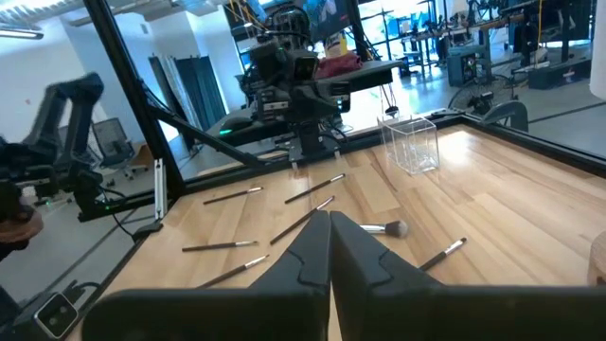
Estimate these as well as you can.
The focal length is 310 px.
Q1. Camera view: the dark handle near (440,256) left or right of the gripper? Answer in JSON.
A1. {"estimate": "right"}

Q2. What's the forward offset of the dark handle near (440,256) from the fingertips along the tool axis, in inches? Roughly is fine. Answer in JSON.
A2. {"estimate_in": 8}

